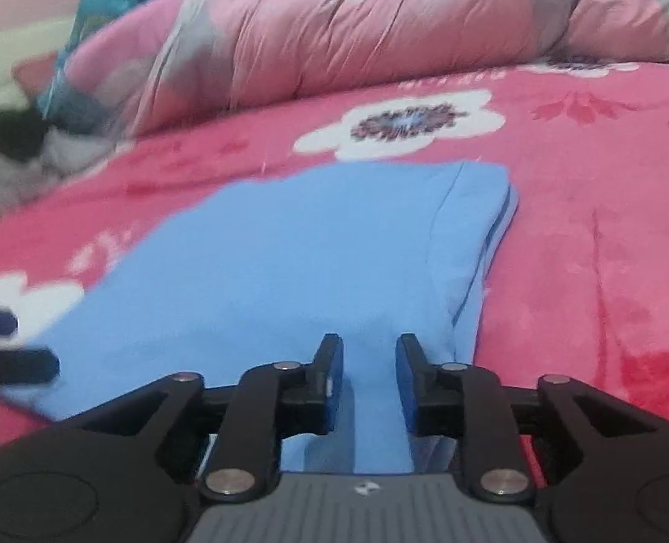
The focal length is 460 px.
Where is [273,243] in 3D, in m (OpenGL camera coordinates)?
(-0.037, 0.017, -0.280)

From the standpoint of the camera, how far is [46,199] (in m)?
0.61

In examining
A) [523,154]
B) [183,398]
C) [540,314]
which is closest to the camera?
[183,398]

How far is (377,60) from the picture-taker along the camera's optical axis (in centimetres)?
68.9

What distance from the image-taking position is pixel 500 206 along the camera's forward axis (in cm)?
26.3

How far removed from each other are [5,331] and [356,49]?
0.64 m

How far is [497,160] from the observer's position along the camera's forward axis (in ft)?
1.25

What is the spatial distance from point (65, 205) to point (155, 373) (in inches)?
18.63

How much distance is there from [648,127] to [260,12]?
24.11 inches

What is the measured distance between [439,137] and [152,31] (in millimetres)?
607

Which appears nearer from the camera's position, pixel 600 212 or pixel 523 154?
pixel 600 212

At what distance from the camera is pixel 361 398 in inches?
5.88

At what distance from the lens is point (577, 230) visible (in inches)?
9.72

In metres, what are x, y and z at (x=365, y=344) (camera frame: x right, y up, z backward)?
(0.012, -0.029, -0.181)

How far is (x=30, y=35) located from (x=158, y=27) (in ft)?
3.16

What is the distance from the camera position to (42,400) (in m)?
0.19

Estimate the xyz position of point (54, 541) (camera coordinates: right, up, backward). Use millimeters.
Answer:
(-35, -34, -43)

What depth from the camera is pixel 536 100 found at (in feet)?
1.68

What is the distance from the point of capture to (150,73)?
29.54 inches

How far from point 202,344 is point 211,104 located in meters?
0.68

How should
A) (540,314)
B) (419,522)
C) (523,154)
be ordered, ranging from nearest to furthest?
(419,522) < (540,314) < (523,154)

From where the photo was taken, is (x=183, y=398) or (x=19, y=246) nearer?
(x=183, y=398)

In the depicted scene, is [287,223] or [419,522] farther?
[287,223]
